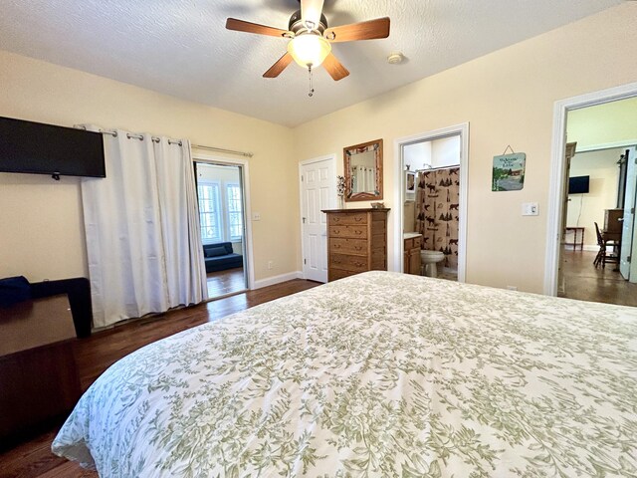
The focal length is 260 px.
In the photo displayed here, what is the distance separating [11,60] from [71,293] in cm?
214

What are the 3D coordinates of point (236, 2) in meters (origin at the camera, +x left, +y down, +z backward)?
(0.58, -1.66, -1.80)

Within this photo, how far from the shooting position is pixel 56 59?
2375 millimetres

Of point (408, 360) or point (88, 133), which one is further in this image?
point (88, 133)

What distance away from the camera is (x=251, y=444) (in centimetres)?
56

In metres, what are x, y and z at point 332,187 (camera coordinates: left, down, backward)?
(-0.23, -0.81, -4.04)

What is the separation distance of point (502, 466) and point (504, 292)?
4.20ft

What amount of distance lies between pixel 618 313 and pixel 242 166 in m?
4.03

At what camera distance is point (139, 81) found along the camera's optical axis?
2.80 meters

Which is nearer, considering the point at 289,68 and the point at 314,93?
the point at 289,68

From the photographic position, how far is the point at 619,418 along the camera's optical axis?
60 cm

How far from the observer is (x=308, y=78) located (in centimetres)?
280

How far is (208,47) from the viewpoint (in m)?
2.26

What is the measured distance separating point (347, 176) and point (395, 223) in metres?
1.04

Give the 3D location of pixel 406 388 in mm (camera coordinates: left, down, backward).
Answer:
(-249, 424, -723)

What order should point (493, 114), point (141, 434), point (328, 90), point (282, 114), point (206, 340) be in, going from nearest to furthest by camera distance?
point (141, 434) < point (206, 340) < point (493, 114) < point (328, 90) < point (282, 114)

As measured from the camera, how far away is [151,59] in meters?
2.40

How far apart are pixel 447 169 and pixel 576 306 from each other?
373 centimetres

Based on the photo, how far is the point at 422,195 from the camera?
479cm

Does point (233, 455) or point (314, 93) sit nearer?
point (233, 455)

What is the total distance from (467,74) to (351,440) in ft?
10.9

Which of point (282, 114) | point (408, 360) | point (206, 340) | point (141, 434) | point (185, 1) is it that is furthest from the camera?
point (282, 114)

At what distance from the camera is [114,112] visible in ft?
9.18
